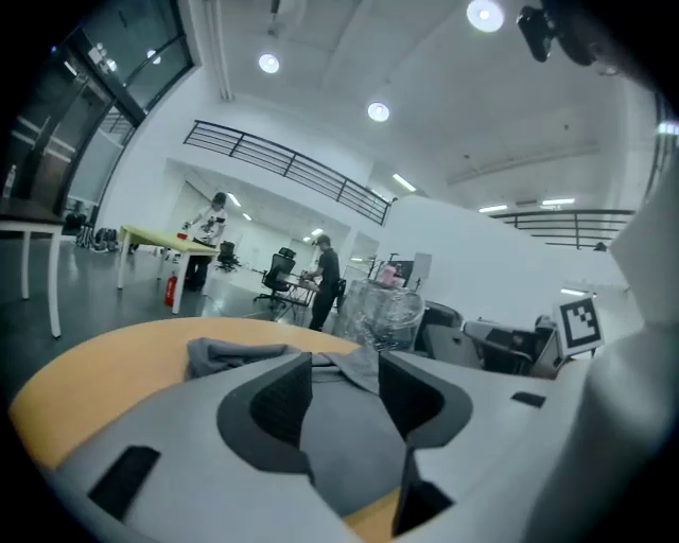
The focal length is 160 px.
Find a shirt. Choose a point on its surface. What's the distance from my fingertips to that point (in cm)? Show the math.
Where the fingertips would meet: pixel (353, 347), depth ≈ 11.0 cm
Shirt: pixel (329, 261), depth ≈ 228.2 cm
Forward = object depth − fingertip depth = 228.2 − 11.0 = 217.2 cm
Right of the fingertips ≈ -19.9 cm
Down from the fingertips ≈ -22.3 cm
Distance = √(forward² + right² + down²) = √(217.2² + (-19.9)² + (-22.3)²) = 219.2 cm
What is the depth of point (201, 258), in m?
1.997
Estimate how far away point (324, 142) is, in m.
3.835
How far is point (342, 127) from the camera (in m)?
3.779
